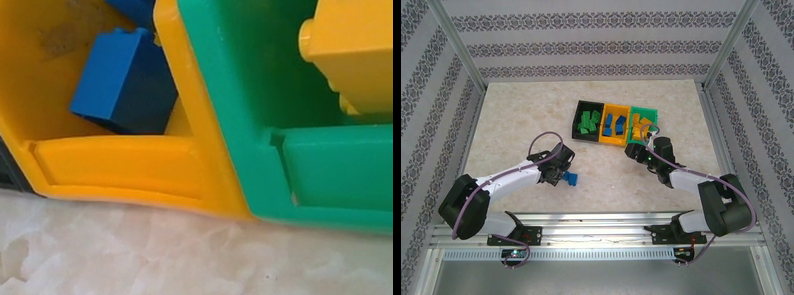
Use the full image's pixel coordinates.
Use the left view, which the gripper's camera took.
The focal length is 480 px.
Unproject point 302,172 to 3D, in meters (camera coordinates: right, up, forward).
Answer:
(0.027, -0.006, 0.121)

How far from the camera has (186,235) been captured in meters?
0.20

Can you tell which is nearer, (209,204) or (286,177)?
(286,177)

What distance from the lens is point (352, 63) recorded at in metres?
0.10

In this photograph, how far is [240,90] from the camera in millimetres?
118

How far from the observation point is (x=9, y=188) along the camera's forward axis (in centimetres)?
24.0

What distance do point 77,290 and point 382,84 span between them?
180mm

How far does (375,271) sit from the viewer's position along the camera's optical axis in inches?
5.68

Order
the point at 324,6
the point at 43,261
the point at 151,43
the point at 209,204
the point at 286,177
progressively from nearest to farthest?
the point at 324,6, the point at 286,177, the point at 209,204, the point at 151,43, the point at 43,261

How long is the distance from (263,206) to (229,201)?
0.01 metres

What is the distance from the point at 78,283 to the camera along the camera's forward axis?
0.23m

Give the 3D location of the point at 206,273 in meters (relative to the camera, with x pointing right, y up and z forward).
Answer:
(0.004, -0.049, 0.184)

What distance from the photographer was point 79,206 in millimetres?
250

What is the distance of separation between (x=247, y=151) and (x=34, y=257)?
0.18 metres

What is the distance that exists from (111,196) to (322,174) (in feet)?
0.30

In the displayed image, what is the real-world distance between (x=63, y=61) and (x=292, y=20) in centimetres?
12.4

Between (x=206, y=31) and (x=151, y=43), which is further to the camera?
(x=151, y=43)

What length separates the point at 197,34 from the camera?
114 millimetres

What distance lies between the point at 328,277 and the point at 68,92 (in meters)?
0.14

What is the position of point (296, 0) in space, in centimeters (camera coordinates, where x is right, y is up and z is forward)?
(2.7, 3.9, 13.2)

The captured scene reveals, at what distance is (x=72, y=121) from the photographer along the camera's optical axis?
0.22m

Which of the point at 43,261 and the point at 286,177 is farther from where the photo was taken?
the point at 43,261

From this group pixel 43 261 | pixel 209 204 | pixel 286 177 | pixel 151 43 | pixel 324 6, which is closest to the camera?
pixel 324 6
